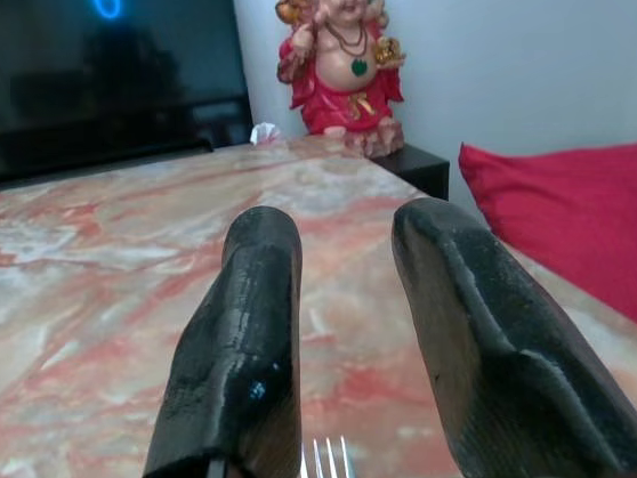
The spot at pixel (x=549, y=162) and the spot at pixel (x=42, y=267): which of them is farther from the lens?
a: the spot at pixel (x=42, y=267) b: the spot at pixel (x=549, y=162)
b
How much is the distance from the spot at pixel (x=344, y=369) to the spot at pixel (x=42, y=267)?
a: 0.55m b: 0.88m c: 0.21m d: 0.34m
d
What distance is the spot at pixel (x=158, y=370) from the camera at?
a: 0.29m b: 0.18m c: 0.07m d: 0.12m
a
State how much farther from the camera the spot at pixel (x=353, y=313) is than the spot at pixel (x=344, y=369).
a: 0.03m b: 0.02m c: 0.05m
c
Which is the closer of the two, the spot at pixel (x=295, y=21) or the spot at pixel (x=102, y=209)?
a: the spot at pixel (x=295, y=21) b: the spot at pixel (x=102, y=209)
b
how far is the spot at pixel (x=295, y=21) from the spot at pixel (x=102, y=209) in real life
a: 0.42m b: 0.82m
b
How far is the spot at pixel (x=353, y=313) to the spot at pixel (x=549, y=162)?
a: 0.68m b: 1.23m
a
